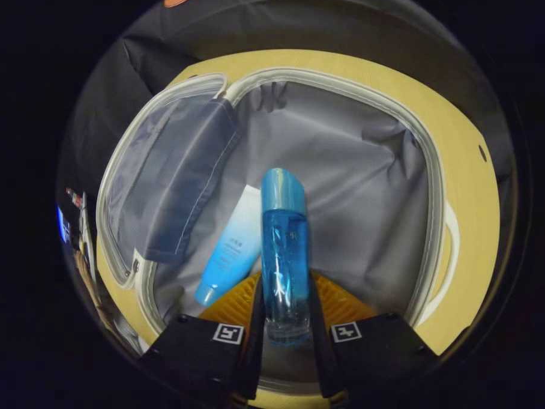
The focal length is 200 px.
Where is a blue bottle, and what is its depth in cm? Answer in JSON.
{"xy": [281, 315], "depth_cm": 11.0}
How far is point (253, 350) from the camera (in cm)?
6.6
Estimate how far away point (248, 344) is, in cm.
6.8
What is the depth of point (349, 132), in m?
0.20
